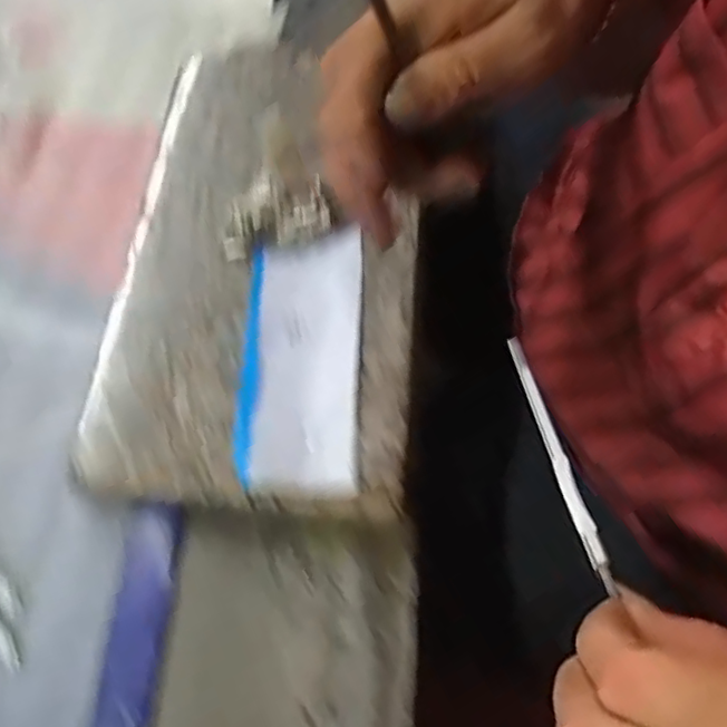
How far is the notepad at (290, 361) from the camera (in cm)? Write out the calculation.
Opposite edges: (325, 236), (319, 497)
Physical size ≈ 11.1 cm
Size in the image = √((325 - 319)² + (497 - 236)²) = 261 px
Focal length ≈ 700 px
Depth = focal length × physical size / size in the image = 700 × 11.1 / 261 = 29.8 cm
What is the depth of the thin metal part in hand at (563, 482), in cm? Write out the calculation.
Opposite edges: (508, 339), (615, 597)
Physical size ≈ 9.8 cm
Size in the image = √((615 - 508)² + (597 - 339)²) = 279 px
Depth = focal length × physical size / size in the image = 700 × 9.8 / 279 = 24.6 cm
